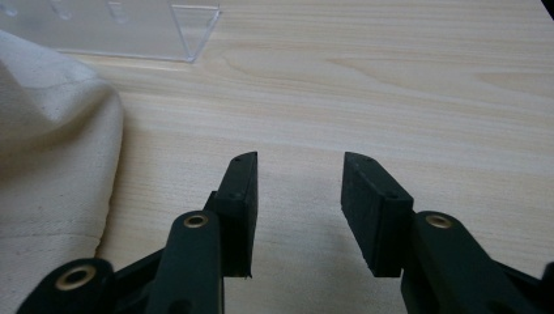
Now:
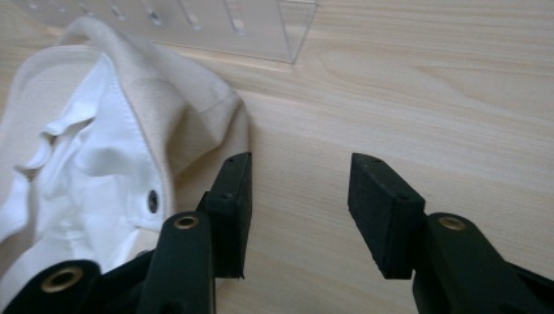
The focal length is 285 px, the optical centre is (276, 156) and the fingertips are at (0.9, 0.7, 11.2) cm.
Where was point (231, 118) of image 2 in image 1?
[93, 106]
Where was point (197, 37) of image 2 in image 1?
[73, 39]
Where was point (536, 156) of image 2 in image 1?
[463, 132]
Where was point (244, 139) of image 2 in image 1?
[115, 137]
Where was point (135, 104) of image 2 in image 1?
out of view
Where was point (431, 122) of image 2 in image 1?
[350, 108]
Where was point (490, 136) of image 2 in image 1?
[412, 117]
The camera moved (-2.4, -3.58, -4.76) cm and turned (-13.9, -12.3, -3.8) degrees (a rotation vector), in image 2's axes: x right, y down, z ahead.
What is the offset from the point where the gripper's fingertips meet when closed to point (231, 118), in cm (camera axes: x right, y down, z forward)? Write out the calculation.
In image 1: (93, 106)
Lens distortion: small
With the camera's turn undone = (93, 106) rotated by (13.9, 12.3, 3.8) degrees = (166, 30)
Disparity in y = 30 - 118 = -88 px
Pixels from centre = 30 - 156 = -126 px
Depth = (focal length * move down - pixels from centre * move ahead) / disparity = (285 * (-3.58) - (-126) * (-4.76)) / (-88) = (-1020.3 - 599.76) / (-88) = -1620.06 / (-88) = 18.4 cm
Right of the camera = (x - centre x) * depth / focal length = (231 - 276) * 18.4 / 285 = -2.9 cm
Down from the camera = (y - centre y) * depth / focal length = (118 - 156) * 18.4 / 285 = -2.5 cm
From the fingertips = (right, down, depth) - fingertips = (-2.9, -2.5, 18.4) - (0.9, 0.7, 11.2) = (-3.8, -3.2, 7.2) cm
Between the fingers? no
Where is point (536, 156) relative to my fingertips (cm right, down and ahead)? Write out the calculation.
In image 1: (463, 132)
Lens distortion: small
With the camera's turn undone = (463, 132) rotated by (13.9, 12.3, 3.8) degrees = (585, 65)
Disparity in y = 65 - 156 = -91 px
Pixels from centre = 65 - 156 = -91 px
Depth = (focal length * move down - pixels from centre * move ahead) / disparity = (285 * (-3.58) - (-91) * (-4.76)) / (-91) = (-1020.3 - 433.16) / (-91) = -1453.46 / (-91) = 16.0 cm
Right of the camera = (x - centre x) * depth / focal length = (536 - 276) * 16.0 / 285 = 14.6 cm
Down from the camera = (y - centre y) * depth / focal length = (156 - 156) * 16.0 / 285 = 0.0 cm
From the fingertips = (right, down, depth) - fingertips = (14.6, 0.0, 16.0) - (0.9, 0.7, 11.2) = (13.7, -0.7, 4.8) cm
Between the fingers? no
